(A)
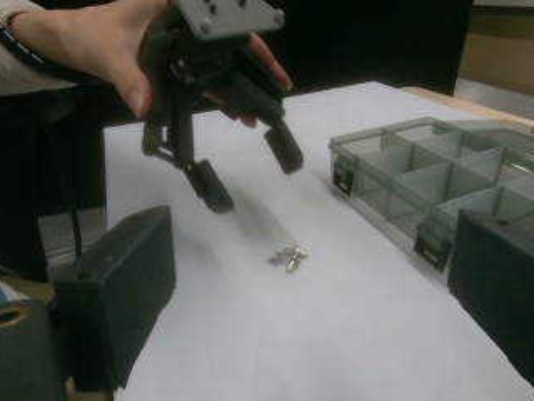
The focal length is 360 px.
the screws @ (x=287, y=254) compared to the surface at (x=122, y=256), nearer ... The surface at (x=122, y=256)
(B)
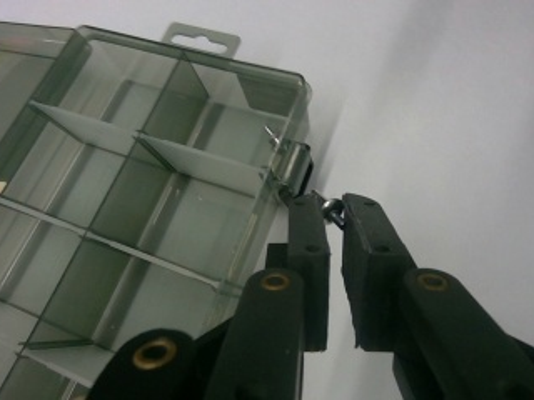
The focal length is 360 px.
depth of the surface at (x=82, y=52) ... 20.5 centimeters
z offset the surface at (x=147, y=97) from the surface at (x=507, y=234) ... 6.4 centimeters
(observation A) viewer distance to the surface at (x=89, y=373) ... 6.6 centimeters
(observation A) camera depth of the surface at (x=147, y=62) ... 23.6 centimeters
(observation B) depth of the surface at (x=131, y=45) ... 19.3 centimeters
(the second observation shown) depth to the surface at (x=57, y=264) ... 20.1 centimeters
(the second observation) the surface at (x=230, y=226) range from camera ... 18.9 centimeters
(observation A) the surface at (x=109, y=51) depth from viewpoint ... 23.3 centimeters
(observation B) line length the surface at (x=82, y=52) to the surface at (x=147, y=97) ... 3.9 centimeters
